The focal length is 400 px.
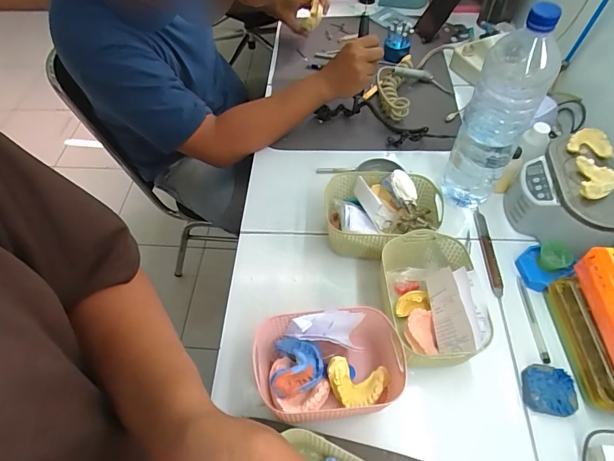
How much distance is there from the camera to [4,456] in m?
0.193

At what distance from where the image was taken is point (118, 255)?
318 mm

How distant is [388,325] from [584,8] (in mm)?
623

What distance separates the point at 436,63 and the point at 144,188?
82.1 cm

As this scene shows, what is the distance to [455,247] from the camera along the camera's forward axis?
0.565 metres

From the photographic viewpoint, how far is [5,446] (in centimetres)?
19.3

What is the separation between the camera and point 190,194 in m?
0.961

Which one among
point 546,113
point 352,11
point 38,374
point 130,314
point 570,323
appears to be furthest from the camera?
point 352,11

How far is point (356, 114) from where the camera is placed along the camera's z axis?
81.0 cm

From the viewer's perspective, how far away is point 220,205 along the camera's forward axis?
898 millimetres

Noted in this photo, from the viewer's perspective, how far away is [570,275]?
56.2 cm

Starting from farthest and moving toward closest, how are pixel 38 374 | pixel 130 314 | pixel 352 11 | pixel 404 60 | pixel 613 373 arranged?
1. pixel 352 11
2. pixel 404 60
3. pixel 613 373
4. pixel 130 314
5. pixel 38 374

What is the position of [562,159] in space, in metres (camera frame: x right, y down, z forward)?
(0.388, -0.108, 0.610)

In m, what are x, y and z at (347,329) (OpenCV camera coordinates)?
(0.052, 0.130, 0.521)

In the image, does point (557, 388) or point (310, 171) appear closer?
point (557, 388)

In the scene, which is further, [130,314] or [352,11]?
[352,11]

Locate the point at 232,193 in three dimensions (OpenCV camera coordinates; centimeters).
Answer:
(-15.8, -7.9, 83.8)

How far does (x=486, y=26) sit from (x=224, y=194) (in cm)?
68.2

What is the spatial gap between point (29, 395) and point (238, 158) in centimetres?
61.4

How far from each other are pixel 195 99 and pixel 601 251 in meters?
0.690

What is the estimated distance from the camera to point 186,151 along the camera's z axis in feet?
2.544

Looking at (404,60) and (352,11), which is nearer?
(404,60)

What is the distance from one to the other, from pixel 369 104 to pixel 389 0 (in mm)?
397
